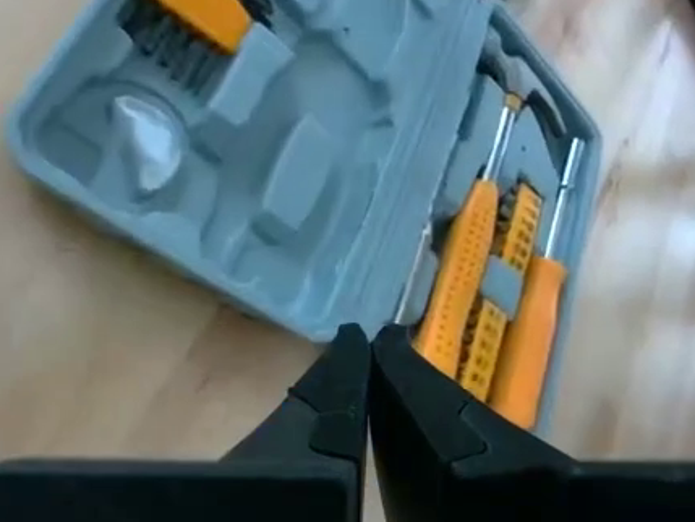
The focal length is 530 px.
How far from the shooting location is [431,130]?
0.24 meters

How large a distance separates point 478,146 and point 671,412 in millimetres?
290

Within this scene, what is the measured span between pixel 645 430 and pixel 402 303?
0.889 feet

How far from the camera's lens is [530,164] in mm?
288

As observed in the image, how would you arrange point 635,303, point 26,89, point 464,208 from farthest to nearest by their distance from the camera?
point 635,303
point 464,208
point 26,89

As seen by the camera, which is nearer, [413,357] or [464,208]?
[413,357]

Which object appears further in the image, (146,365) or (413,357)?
(146,365)

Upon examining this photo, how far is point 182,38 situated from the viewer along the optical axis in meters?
0.17

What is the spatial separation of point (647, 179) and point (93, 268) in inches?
16.44

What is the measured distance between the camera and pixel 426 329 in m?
0.22

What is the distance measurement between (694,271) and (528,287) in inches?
11.32

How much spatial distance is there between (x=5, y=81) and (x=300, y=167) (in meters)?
0.10

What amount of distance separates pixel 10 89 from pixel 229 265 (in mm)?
85

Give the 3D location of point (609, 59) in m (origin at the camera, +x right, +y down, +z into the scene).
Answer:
(0.197, -0.152, 0.406)

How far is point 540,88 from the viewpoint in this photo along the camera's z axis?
0.971ft

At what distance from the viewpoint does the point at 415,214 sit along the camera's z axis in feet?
0.74

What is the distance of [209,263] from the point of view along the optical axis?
6.52 inches

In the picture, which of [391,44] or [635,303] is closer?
[391,44]

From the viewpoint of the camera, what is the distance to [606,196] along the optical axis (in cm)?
38.1

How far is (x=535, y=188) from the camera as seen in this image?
11.38 inches

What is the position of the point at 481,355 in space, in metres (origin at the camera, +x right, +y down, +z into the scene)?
(0.060, 0.043, 0.241)

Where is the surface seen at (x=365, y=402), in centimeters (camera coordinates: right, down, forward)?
(0.2, 2.0, 7.6)

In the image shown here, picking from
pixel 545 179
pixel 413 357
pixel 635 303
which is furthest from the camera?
pixel 635 303
